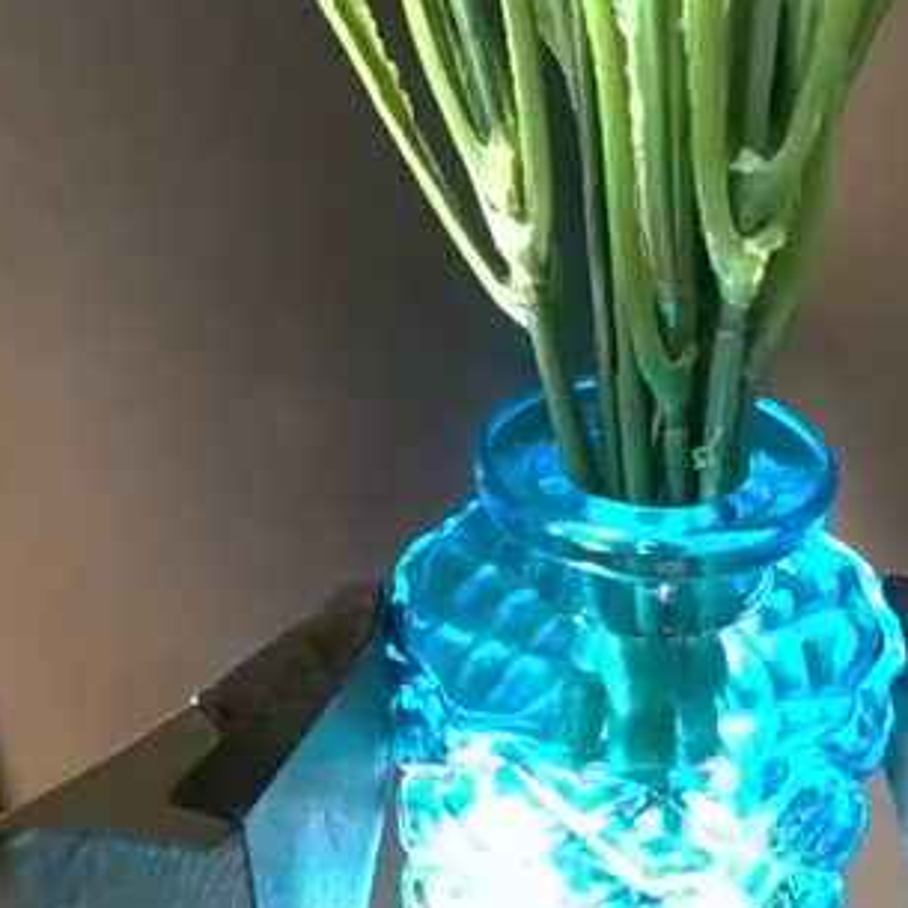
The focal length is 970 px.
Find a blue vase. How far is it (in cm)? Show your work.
Pixel: (647, 650)
Endpoints: (394, 695), (888, 695)
Size in the image = 888 - 394 = 494 px
Physical size ~ 4.6 cm
Distance = focal length * physical size / size in the image = 970 * 4.6 / 494 = 9.0 cm
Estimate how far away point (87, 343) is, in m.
0.15
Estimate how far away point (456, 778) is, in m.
0.09
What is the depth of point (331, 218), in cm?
14.2
